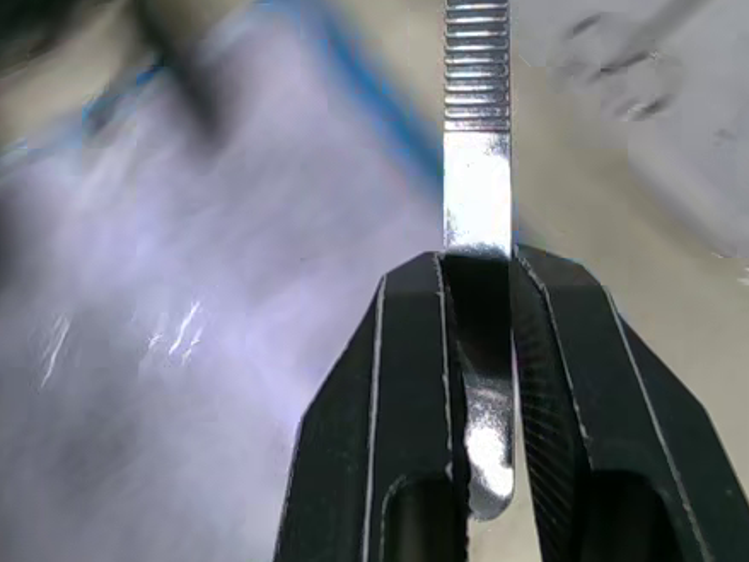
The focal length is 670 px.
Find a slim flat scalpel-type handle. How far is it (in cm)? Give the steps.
Location: (476, 77)
Edges: (445, 170), (511, 169)
Size in pixels = sqrt((511 - 445)**2 + (170 - 169)**2) = 66 px
True size ~ 1.0 cm
Distance = focal length * true size / size in pixels = 670 * 1.0 / 66 = 10.2 cm
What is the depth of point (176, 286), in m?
0.21
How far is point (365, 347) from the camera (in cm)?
7.2
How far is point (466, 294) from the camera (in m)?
0.09
